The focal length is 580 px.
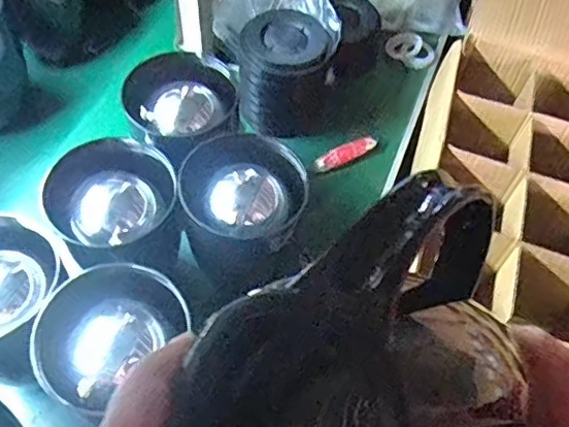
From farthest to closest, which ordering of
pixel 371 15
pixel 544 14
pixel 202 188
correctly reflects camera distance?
pixel 544 14 > pixel 371 15 > pixel 202 188

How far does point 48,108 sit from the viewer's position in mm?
878

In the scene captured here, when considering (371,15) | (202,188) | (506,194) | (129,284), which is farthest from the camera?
(371,15)

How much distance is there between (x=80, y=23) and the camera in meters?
0.914

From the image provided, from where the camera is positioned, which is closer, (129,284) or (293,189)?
(129,284)

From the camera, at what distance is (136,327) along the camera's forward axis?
1.689 feet

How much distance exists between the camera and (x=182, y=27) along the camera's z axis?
0.820 metres

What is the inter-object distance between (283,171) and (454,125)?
0.367 m

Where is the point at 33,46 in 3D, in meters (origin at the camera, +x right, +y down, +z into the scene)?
(-0.386, -0.256, 0.888)

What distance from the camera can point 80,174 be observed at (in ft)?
1.898

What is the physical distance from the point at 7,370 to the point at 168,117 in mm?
312

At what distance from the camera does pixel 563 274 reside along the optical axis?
26.96 inches

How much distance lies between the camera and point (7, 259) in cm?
54.5

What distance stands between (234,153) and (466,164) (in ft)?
1.040

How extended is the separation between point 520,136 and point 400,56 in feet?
0.874

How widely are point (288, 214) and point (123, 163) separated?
0.583 feet

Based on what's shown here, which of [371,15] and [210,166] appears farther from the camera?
[371,15]

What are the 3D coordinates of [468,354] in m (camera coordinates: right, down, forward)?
(0.082, 0.063, 0.258)

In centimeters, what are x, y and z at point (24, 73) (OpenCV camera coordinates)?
(-37.0, -19.9, 82.2)

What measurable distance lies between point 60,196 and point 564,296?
65.4cm

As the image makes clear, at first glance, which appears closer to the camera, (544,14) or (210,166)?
(210,166)

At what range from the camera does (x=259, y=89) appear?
79.2 cm

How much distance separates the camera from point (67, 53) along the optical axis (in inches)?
36.46
